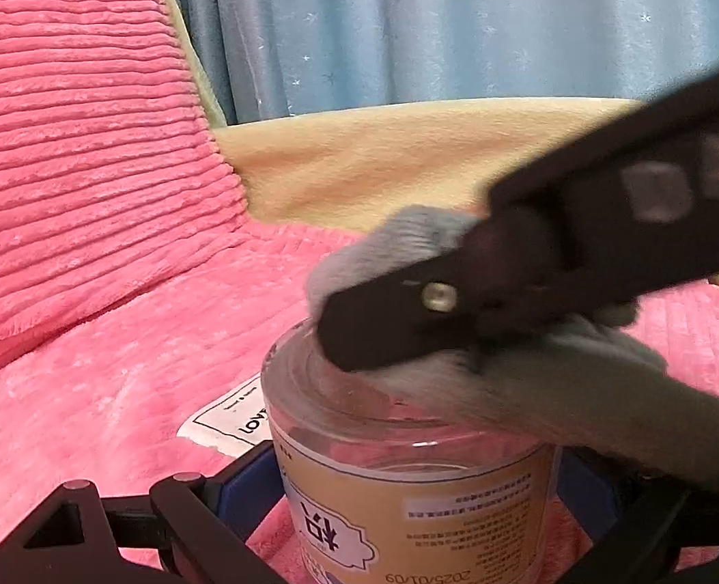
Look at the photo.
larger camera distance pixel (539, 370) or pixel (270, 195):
Pixel (270, 195).
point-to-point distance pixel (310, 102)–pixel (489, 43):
11.8 inches.
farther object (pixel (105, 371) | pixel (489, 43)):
Pixel (489, 43).
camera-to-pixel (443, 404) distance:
3.8 inches.
